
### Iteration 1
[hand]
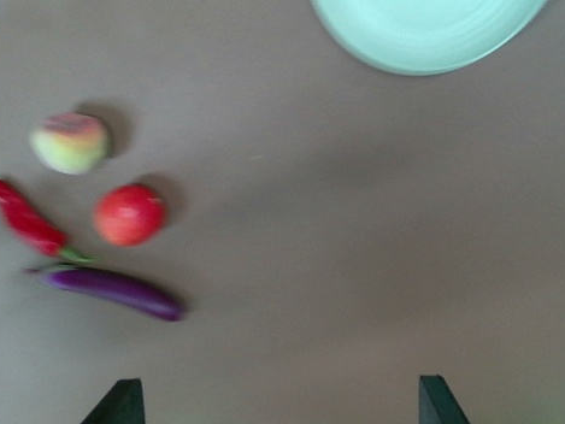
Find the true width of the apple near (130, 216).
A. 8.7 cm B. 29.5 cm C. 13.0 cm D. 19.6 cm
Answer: A.

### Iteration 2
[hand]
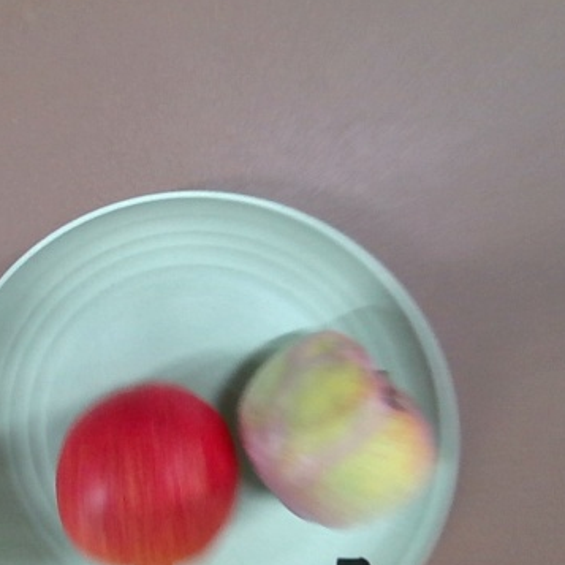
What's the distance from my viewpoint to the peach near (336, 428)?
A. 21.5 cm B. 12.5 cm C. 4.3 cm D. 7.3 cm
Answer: A.
